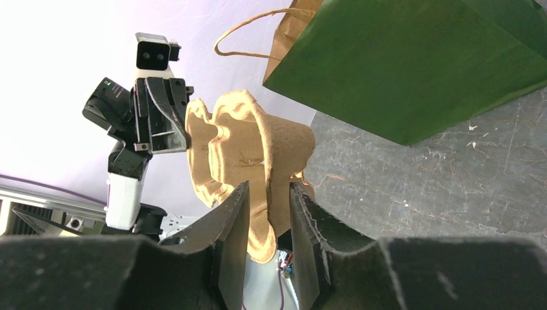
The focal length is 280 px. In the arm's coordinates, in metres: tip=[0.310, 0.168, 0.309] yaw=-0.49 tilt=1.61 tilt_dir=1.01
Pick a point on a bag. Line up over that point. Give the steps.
Bag: pixel (401, 66)
Going straight down, the gripper lands at: (269, 187)
Error right in the image ≈ 0.036 m
Error up in the image ≈ 0.197 m
Image right, in the arm's axes = (cos(yaw), sin(yaw)) = (cos(-0.49), sin(-0.49)) = (0.882, -0.471)
Image up, in the arm's axes = (-sin(yaw), cos(yaw)) = (0.471, 0.882)
Move = error right · image right + error up · image up = 0.036 · (0.882, -0.471) + 0.197 · (0.471, 0.882) = (0.125, 0.157) m
Goal = tip + move = (0.310, 0.168) + (0.125, 0.157) = (0.435, 0.325) m
Length of the move = √(0.125² + 0.157²) = 0.201 m
Lined up before moving (within 0.02 m)? 0.201 ≥ 0.02, so no
